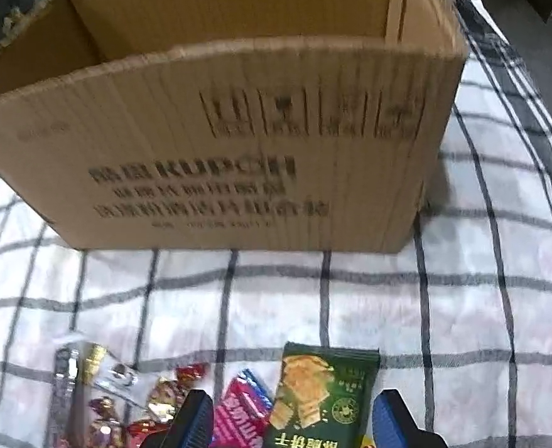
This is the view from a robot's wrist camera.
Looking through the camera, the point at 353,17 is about 0.241 meters away.
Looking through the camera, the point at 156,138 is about 0.159 meters away.
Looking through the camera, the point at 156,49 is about 0.273 meters away.
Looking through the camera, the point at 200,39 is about 0.266 meters away.
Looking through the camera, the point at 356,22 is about 0.244 meters away.
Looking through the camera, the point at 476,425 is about 0.176 meters away.
